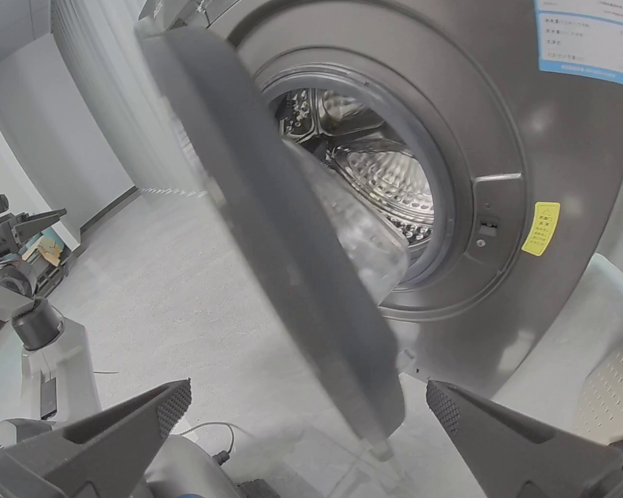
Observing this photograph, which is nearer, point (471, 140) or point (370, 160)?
point (471, 140)

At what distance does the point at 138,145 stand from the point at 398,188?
8.090 feet

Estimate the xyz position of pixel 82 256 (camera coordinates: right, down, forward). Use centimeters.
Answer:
(-233.6, 6.1, 202.6)

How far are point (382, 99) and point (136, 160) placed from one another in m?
2.96

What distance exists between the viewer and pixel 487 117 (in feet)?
0.47

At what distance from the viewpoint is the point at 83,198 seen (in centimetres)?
232.3

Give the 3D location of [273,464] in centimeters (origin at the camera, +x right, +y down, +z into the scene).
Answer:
(-8.3, 48.9, 46.0)

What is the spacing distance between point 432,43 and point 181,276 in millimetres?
1287

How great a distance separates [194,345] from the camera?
31.58 inches

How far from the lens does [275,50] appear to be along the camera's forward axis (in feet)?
0.70

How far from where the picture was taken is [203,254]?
49.52 inches

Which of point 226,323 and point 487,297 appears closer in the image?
point 487,297

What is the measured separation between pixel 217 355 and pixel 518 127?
86.5cm

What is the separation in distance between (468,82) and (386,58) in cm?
6.4

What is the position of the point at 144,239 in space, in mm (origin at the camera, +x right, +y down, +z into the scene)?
(-1263, -77, 1702)

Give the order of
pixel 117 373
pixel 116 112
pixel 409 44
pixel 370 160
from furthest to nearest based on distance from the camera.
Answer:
pixel 116 112, pixel 117 373, pixel 370 160, pixel 409 44

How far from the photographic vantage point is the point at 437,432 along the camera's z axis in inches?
16.63

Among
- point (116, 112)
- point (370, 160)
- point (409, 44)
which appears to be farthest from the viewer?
point (116, 112)

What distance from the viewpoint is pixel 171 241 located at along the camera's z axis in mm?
1511

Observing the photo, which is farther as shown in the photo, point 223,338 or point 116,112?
point 116,112

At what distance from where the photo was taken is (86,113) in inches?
88.44

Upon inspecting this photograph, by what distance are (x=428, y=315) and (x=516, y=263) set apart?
15.3 cm

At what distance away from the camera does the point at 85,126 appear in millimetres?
2239
